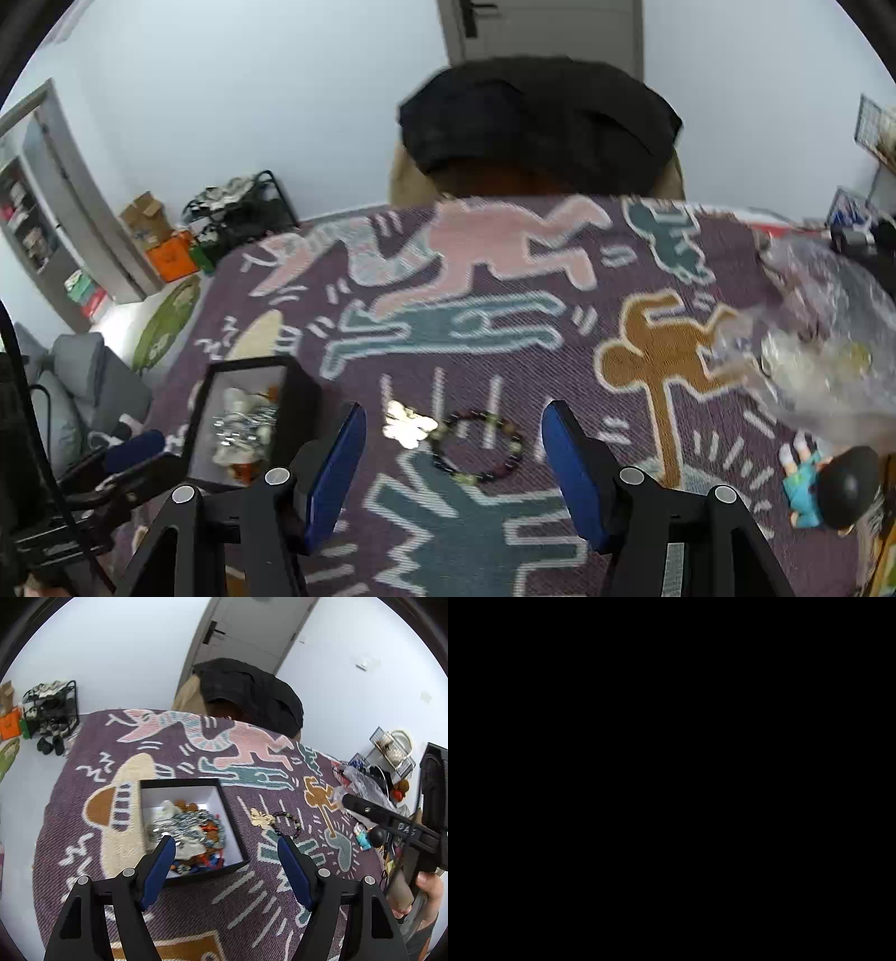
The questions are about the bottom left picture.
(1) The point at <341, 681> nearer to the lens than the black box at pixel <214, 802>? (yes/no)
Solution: No
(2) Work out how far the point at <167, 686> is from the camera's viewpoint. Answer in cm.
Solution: 129 cm
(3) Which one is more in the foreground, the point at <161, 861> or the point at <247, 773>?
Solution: The point at <161, 861>
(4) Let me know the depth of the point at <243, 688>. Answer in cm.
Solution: 52 cm
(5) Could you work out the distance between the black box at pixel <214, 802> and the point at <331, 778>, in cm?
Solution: 48 cm
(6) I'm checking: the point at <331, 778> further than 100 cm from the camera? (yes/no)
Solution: No
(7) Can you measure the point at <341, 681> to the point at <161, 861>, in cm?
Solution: 135 cm
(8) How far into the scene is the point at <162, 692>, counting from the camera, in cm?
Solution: 132 cm
